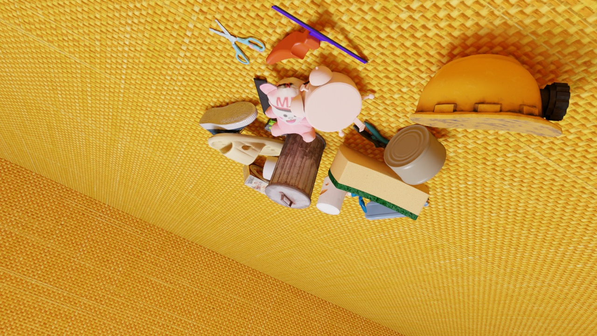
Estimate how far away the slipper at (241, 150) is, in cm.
125.4
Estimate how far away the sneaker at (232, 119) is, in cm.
122.8
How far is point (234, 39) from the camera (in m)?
0.974
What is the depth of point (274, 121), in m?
1.196
